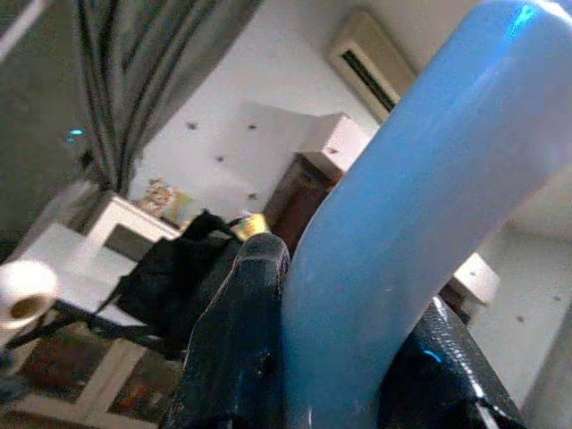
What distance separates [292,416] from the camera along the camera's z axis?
0.198 feet

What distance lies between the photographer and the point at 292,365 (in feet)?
0.203

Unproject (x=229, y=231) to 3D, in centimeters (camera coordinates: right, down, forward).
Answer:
(-12.6, 4.9, 82.9)

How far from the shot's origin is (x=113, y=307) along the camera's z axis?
81.0 cm

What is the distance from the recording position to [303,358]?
0.203 feet

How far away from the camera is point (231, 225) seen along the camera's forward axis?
2.799 ft

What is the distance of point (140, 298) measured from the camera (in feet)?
2.657

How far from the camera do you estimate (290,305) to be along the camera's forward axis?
0.063m

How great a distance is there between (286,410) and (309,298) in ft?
0.061

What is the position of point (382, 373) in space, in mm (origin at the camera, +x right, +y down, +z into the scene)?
(17, 27, 61)

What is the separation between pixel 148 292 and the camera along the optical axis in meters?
0.813

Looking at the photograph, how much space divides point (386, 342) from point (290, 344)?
1.6cm

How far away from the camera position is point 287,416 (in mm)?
60

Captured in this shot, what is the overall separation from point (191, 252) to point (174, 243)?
0.056 meters

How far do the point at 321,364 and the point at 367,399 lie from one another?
1.0 cm

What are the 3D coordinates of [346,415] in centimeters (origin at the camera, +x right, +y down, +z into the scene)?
(1.1, 3.5, 6.2)
